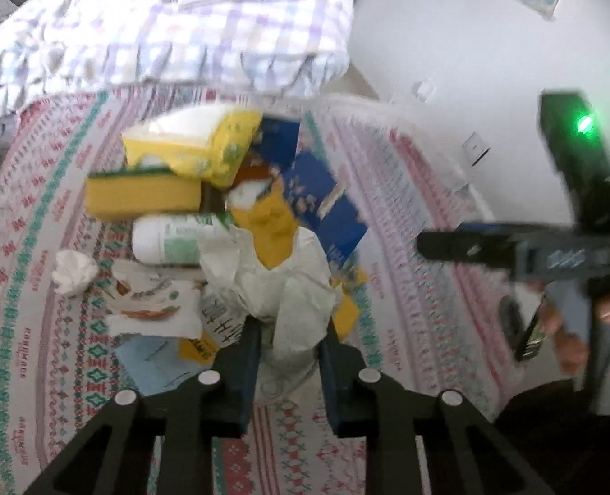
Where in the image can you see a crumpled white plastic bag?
[286, 287]

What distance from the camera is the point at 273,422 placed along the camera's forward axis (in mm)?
164

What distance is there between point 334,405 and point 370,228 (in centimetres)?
24.9

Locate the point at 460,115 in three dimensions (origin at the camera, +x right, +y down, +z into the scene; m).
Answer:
(0.566, -0.473, 0.804)

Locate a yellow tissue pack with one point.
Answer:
[205,143]

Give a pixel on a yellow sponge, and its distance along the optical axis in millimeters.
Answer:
[141, 193], 164 millimeters

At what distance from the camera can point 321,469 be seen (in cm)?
15.3

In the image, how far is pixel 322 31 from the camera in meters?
0.29

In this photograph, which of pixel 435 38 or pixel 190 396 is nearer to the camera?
pixel 190 396

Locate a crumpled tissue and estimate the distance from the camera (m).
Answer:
(73, 271), 0.149 m

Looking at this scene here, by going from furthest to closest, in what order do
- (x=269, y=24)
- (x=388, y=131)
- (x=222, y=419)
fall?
(x=388, y=131)
(x=269, y=24)
(x=222, y=419)

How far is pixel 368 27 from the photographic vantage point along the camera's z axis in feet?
4.34

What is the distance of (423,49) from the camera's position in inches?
37.06

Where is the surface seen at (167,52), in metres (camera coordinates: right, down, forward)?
(-0.167, -0.248, 0.252)

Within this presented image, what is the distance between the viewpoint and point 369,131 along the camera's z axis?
0.43 meters

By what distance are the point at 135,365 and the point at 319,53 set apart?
39.2 cm

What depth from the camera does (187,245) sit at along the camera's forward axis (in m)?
0.18

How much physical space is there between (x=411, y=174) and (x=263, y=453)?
1.334 ft

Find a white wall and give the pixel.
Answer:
(456, 39)

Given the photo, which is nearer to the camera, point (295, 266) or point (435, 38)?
point (295, 266)

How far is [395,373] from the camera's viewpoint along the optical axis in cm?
21.7

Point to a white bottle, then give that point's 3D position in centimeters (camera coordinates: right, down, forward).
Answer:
[163,239], at (-9.7, -0.6, 17.5)

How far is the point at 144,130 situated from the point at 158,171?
0.08m
